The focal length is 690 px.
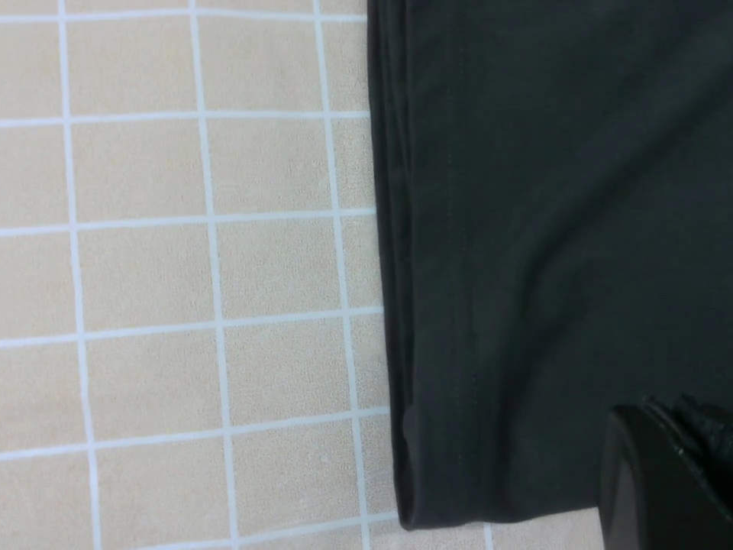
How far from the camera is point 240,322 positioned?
0.869 feet

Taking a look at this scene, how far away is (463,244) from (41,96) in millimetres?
168

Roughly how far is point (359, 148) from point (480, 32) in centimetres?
7.0

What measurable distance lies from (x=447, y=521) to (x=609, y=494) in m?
0.16

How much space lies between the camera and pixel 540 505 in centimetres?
26.5

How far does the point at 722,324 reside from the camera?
274mm

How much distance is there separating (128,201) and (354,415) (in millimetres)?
118

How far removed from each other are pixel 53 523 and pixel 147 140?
0.14 m

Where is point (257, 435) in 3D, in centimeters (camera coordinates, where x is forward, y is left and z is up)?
(26.2, 4.1, -6.1)

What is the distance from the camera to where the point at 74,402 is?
0.26 metres

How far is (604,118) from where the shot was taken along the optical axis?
27.4cm

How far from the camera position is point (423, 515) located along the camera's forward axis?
25.9 centimetres

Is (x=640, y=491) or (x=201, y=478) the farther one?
(x=201, y=478)

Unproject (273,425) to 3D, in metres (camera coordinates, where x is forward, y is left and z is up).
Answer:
(0.263, 0.035, -0.057)

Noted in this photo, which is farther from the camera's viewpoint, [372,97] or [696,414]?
[372,97]

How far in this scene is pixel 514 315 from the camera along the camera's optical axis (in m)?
0.27

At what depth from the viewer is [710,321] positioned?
0.27 meters

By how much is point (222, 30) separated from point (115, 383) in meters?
0.14

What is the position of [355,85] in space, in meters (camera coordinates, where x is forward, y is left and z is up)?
(0.279, 0.004, 0.076)

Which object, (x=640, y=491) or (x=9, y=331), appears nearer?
(x=640, y=491)

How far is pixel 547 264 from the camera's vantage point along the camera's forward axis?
0.910 feet
